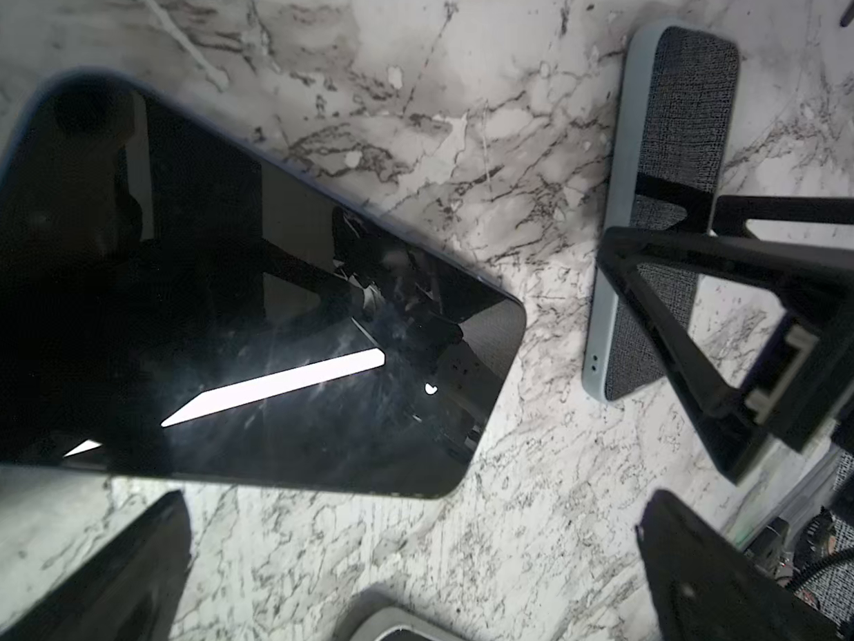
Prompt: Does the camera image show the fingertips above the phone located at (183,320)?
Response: No.

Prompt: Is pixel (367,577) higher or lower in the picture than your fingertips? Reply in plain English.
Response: Pixel (367,577) is lower in the picture.

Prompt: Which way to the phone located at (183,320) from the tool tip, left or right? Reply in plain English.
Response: left

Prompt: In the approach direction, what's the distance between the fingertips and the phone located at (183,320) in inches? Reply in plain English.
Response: 0.8 inches along the approach axis.

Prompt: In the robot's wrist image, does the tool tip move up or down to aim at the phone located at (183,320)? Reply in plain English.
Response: Move up in the image.

